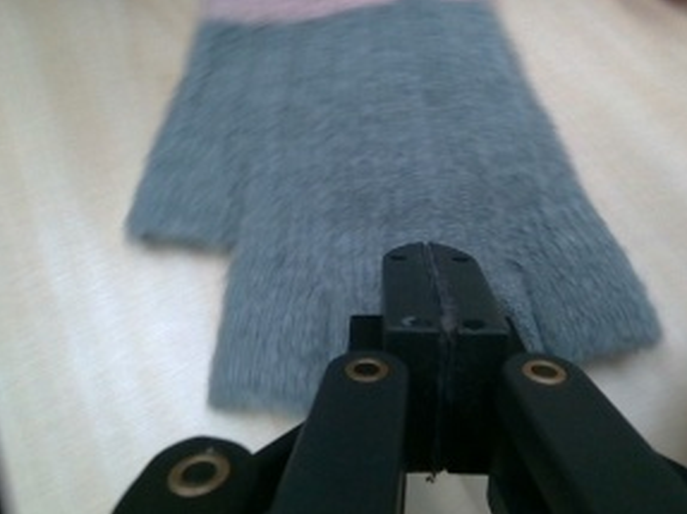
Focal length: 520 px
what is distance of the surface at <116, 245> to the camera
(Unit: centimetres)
approximately 13.2 centimetres

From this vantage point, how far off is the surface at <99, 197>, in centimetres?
approximately 13.8 centimetres

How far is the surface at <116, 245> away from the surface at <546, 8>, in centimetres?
approximately 13.8 centimetres

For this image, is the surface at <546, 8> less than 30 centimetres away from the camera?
yes

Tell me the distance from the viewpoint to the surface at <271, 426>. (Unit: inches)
approximately 3.9 inches

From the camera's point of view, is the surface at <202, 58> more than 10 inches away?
no

